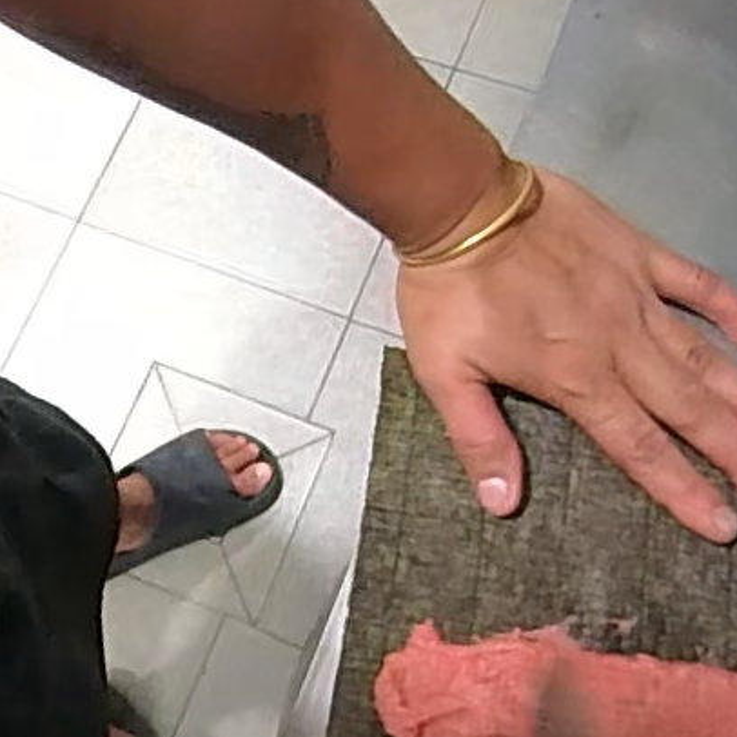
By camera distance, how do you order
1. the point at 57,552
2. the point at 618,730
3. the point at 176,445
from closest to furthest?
1. the point at 618,730
2. the point at 57,552
3. the point at 176,445

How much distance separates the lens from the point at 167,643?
121.5 centimetres

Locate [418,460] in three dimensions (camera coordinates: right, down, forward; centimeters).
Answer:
(2.1, 3.8, 44.7)

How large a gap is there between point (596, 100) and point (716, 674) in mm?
258

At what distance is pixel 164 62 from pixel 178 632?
1.00 m

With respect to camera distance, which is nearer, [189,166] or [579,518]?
[579,518]

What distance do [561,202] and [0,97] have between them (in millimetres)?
1160

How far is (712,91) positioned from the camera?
49.8 centimetres

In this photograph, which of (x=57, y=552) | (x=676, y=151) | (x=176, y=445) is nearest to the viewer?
(x=676, y=151)

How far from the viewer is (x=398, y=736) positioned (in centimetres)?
40.2

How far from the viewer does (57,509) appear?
651 mm

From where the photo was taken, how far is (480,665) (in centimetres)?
41.4

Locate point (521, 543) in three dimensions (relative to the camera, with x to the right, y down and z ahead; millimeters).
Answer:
(62, 71, 436)

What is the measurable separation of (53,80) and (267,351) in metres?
0.48

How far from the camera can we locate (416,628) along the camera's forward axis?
421mm

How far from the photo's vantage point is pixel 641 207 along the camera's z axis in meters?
0.48

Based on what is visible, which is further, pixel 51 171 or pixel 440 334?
pixel 51 171

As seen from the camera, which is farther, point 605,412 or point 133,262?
point 133,262

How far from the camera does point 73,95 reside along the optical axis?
1388mm

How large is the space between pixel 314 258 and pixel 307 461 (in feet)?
0.87

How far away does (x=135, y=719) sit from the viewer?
1.18 metres

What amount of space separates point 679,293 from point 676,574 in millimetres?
116

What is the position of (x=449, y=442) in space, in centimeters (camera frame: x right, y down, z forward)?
(3.4, 3.1, 44.7)
